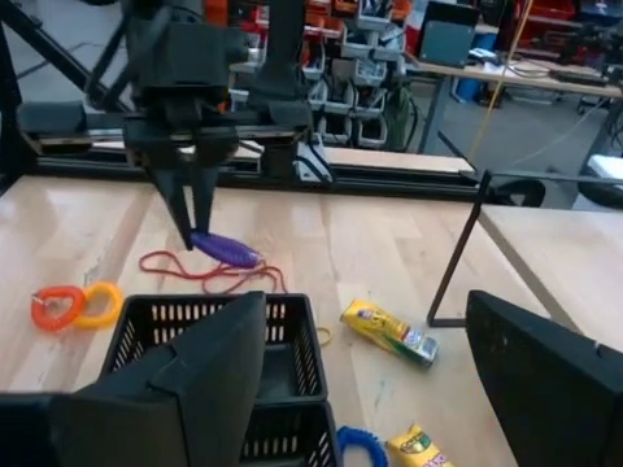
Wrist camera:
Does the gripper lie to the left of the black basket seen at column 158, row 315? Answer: no
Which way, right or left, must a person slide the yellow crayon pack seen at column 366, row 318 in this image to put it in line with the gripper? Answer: left
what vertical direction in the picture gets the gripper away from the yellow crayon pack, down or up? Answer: up
